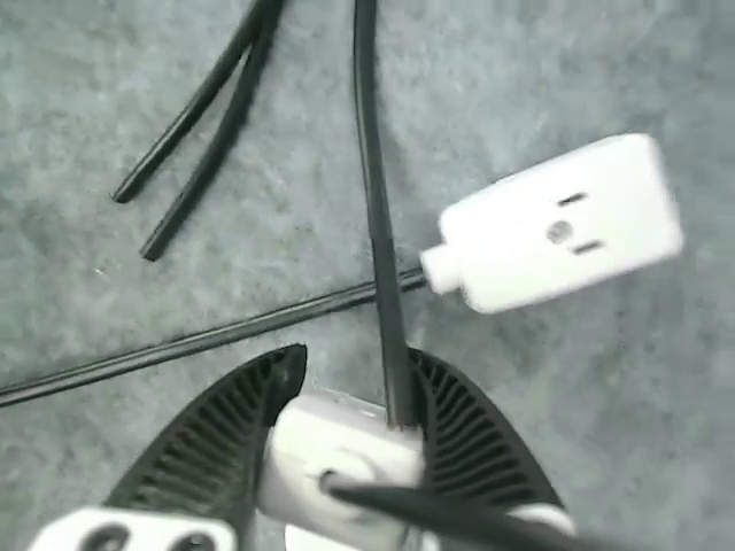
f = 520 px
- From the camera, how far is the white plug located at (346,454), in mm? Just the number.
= 92
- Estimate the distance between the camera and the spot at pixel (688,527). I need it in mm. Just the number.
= 166
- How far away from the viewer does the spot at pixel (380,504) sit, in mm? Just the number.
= 83
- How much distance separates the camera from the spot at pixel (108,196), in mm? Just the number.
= 156
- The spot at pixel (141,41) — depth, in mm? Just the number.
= 149
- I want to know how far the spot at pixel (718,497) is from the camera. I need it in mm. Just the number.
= 164
